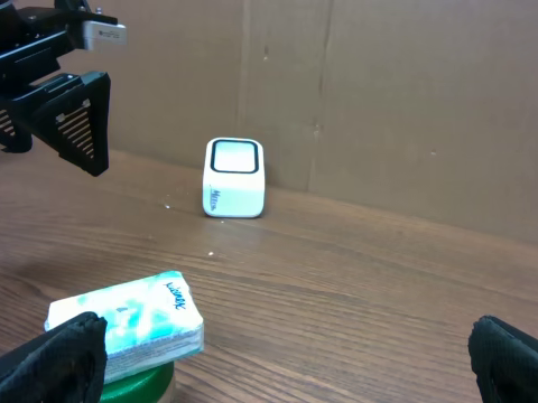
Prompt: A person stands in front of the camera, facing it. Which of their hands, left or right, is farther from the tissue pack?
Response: left

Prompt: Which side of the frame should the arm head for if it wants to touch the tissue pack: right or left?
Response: left

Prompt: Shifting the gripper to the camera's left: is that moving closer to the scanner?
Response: yes

